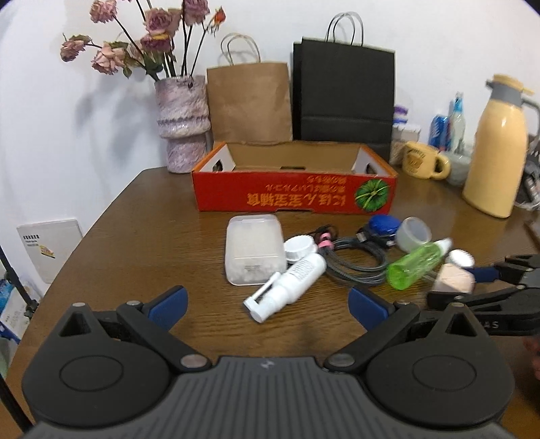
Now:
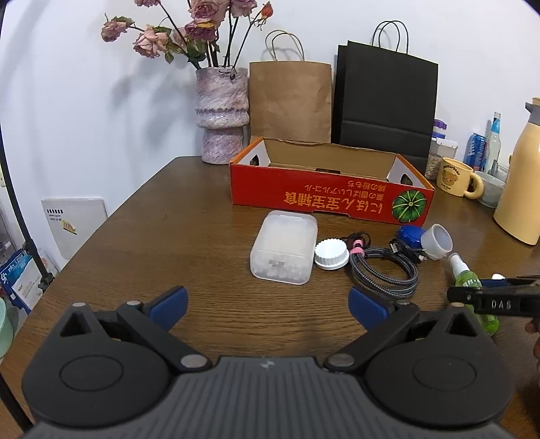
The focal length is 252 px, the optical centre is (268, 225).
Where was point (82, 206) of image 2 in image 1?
[57, 229]
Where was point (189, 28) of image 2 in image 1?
[144, 41]
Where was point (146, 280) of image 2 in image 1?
[126, 295]
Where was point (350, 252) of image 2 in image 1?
[318, 246]
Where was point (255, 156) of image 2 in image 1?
[218, 161]
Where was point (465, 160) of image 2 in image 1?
[430, 142]
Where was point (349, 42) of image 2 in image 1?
[303, 40]
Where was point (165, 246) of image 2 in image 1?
[139, 260]
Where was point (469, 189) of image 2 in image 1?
[436, 170]
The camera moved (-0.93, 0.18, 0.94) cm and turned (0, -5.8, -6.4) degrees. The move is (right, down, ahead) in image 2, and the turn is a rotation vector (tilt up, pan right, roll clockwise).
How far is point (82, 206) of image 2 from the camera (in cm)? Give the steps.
Same point in image 1: (57, 229)
Lens distortion: too large to triangulate
Estimated depth: about 80.9 cm
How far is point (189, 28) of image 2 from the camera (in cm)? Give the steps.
Same point in image 1: (144, 41)
Lens distortion: too large to triangulate
Estimated depth: about 36.0 cm
